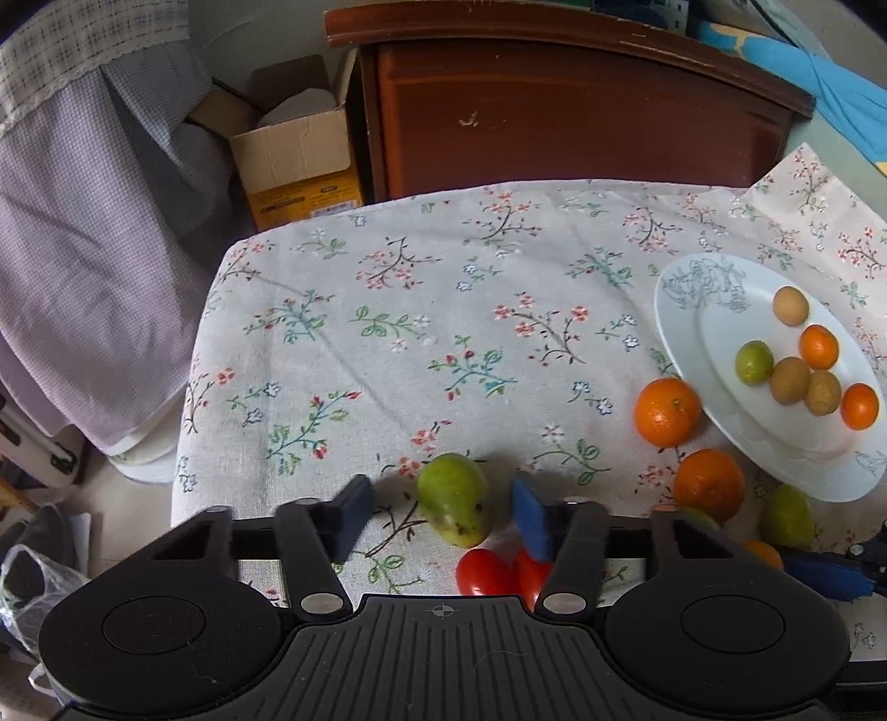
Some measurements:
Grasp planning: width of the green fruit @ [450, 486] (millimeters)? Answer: 26
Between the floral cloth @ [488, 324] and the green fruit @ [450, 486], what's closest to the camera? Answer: green fruit
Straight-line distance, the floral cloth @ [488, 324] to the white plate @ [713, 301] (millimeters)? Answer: 159
